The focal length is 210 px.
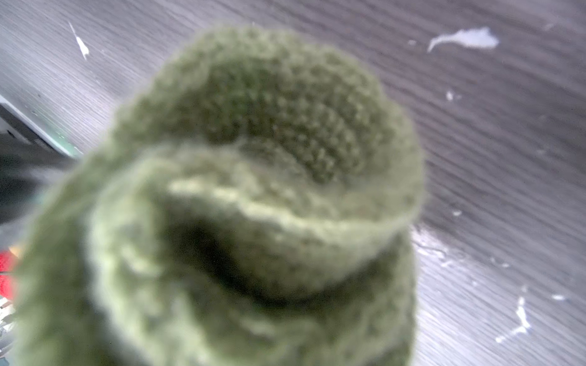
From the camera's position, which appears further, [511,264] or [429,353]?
[429,353]

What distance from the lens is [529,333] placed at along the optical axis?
0.087 m

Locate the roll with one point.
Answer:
(255, 189)

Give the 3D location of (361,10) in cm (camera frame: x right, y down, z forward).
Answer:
(2.2, -5.2, 6.9)

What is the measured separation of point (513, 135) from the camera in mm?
66

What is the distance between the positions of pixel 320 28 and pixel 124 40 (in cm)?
11.6

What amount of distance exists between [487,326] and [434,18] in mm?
115

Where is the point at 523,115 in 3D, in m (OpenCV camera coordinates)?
(0.067, -0.018, 0.063)

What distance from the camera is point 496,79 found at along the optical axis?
6.3 cm

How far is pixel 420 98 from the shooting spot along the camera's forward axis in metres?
0.072

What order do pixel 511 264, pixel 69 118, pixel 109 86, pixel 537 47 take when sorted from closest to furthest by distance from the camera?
pixel 537 47, pixel 511 264, pixel 109 86, pixel 69 118

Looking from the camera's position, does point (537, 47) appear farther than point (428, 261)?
No

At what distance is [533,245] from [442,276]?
3.1 cm

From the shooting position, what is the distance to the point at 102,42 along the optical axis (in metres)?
0.126

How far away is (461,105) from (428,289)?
0.075m

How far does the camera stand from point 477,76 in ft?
0.209

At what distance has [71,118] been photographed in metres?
0.181

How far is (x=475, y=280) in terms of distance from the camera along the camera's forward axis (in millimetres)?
88
